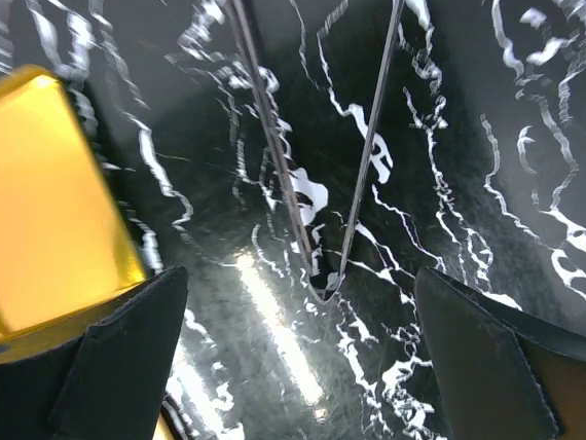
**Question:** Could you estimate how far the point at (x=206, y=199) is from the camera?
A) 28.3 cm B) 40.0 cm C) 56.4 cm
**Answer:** A) 28.3 cm

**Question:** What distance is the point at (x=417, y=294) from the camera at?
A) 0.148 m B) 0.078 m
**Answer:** A) 0.148 m

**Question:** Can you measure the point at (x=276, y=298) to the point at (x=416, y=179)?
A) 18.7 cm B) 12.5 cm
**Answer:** B) 12.5 cm

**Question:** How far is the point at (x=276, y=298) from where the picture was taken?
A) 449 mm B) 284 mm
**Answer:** B) 284 mm

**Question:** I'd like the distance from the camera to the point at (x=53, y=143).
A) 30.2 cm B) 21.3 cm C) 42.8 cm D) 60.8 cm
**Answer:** A) 30.2 cm

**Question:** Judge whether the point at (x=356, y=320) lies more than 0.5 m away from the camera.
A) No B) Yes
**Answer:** A) No

